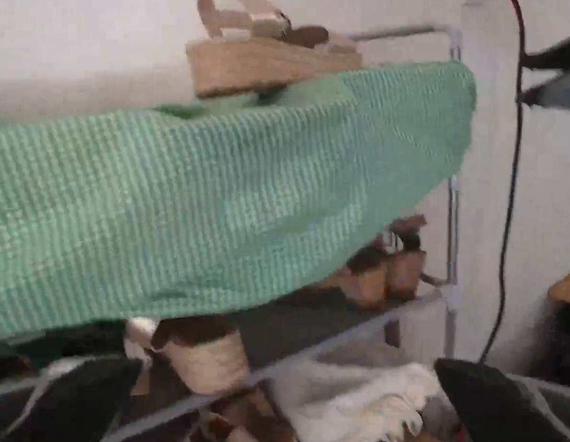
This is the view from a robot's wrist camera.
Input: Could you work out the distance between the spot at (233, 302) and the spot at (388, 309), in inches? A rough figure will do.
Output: 11 in
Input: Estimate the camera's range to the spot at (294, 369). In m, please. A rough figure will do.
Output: 0.65 m
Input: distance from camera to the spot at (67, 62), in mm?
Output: 603 mm
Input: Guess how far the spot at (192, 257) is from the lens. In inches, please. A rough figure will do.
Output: 14 in
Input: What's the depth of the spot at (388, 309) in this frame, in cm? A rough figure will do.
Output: 61 cm
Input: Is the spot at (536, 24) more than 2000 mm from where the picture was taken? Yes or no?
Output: no
